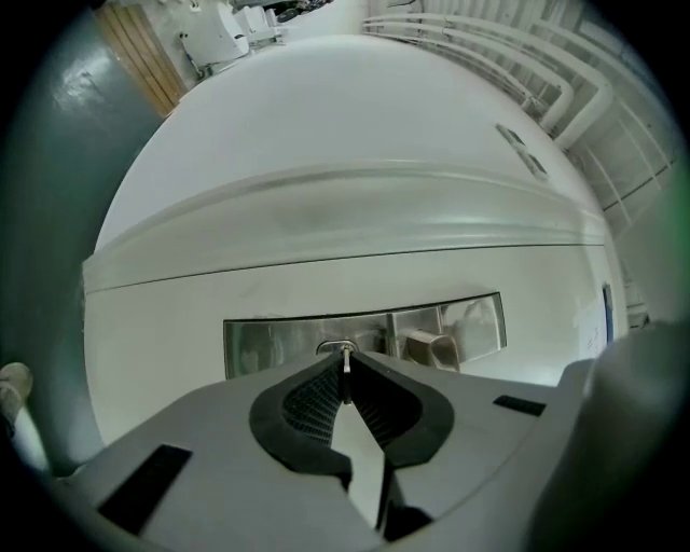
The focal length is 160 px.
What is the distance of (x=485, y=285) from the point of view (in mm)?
163

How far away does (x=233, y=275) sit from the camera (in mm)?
173

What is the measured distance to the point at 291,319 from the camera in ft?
0.518

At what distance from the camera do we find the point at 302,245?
174mm

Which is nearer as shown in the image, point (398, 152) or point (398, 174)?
point (398, 174)

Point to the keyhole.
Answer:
[336,348]

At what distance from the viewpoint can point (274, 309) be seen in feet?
0.531

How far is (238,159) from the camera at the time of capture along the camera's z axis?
8.46 inches

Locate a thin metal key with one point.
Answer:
[346, 367]

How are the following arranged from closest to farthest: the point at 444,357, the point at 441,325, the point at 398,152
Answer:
the point at 444,357
the point at 441,325
the point at 398,152

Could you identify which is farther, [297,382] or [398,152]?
[398,152]

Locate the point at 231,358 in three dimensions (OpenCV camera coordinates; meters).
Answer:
(-0.125, 0.094, 0.149)

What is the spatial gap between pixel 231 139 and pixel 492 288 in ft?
1.691

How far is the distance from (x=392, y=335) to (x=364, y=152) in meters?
0.244

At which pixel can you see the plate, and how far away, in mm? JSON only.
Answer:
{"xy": [270, 346], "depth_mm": 151}

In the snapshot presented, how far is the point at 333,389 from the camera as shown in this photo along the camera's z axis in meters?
0.091

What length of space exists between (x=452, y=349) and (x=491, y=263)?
0.152m

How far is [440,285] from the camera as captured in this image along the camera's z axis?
16.4 centimetres

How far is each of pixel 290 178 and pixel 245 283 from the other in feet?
0.438

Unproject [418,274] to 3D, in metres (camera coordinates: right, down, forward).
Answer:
(0.082, 0.000, 0.168)
